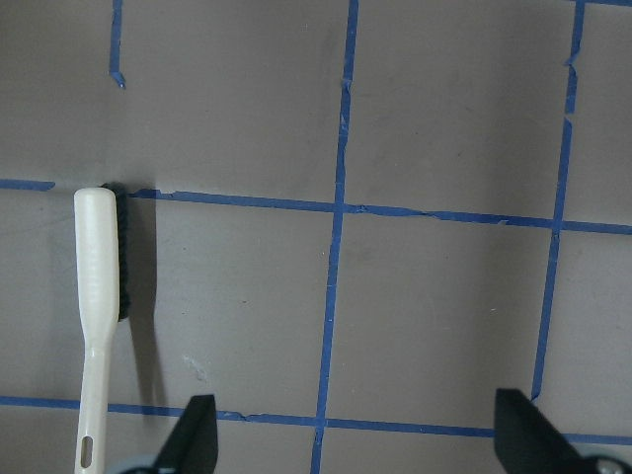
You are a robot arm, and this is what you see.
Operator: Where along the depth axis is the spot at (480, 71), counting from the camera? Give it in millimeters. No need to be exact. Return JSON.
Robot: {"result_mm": 482}
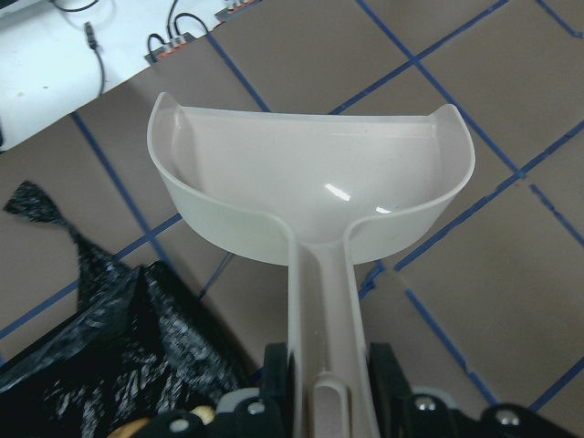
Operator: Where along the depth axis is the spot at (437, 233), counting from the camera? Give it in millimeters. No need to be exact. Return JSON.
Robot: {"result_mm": 593}
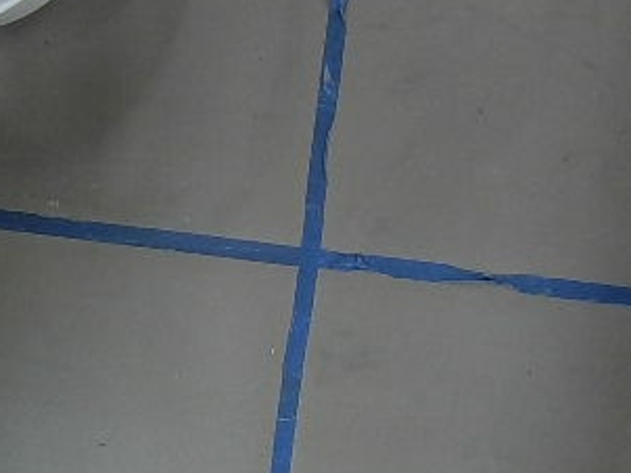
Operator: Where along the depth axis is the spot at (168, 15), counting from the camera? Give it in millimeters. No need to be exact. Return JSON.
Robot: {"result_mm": 494}
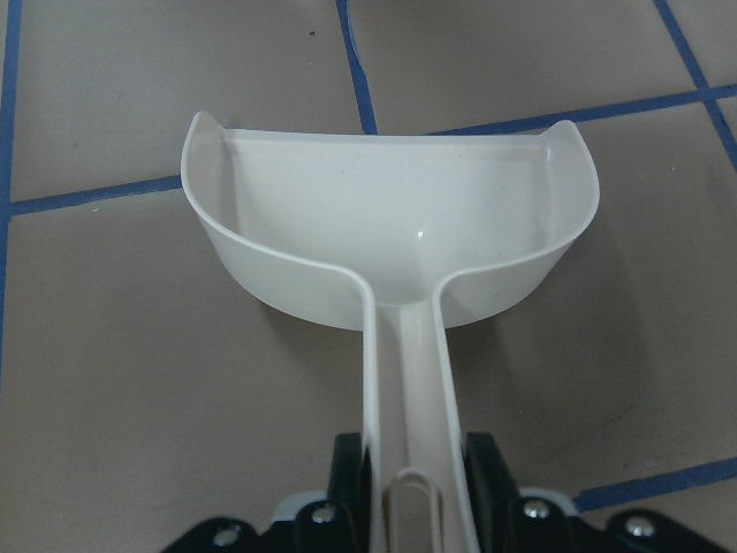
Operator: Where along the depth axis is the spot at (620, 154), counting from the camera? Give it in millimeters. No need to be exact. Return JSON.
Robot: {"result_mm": 363}
